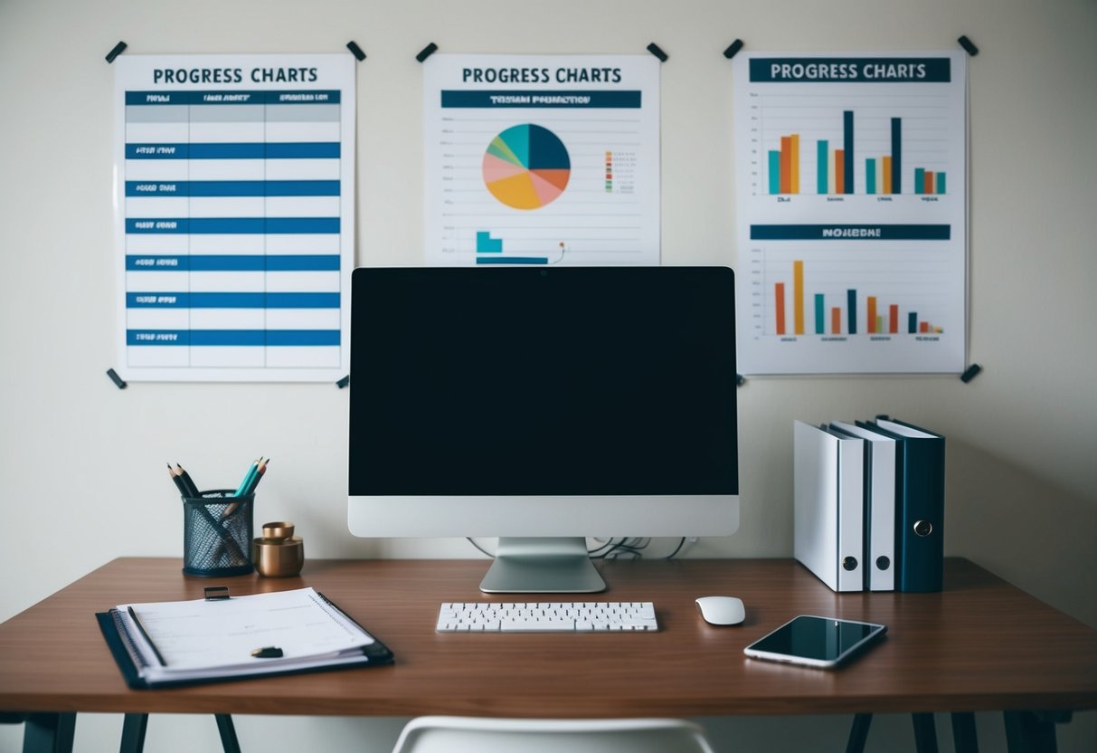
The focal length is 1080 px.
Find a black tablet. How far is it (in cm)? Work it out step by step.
Pixel: (815, 641)
Endpoints: (742, 650), (886, 629)
Span in pixels = √((886 − 742)² + (650 − 629)²) = 146 px
Actual span ≈ 17.8 cm
Distance = focal length × actual span ÷ span in pixels = 1080 × 17.8 ÷ 146 = 131.7 cm
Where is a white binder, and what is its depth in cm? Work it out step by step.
Pixel: (828, 506)
Endpoints: (822, 427), (837, 589)
Span in pixels = √((837 − 822)² + (589 − 427)²) = 163 px
Actual span ≈ 23.4 cm
Distance = focal length × actual span ÷ span in pixels = 1080 × 23.4 ÷ 163 = 155.0 cm
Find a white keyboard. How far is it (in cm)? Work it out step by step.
Pixel: (547, 617)
Endpoints: (438, 617), (653, 614)
Span in pixels = √((653 − 438)² + (617 − 614)²) = 215 px
Actual span ≈ 28.1 cm
Distance = focal length × actual span ÷ span in pixels = 1080 × 28.1 ÷ 215 = 141.2 cm
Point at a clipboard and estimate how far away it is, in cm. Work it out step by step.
Pixel: (236, 639)
Endpoints: (107, 641), (383, 643)
Span in pixels = √((383 − 107)² + (643 − 641)²) = 276 px
Actual span ≈ 33.8 cm
Distance = focal length × actual span ÷ span in pixels = 1080 × 33.8 ÷ 276 = 132.3 cm
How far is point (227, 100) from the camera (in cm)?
174.9
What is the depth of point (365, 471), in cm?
155.1
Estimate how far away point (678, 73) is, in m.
1.745
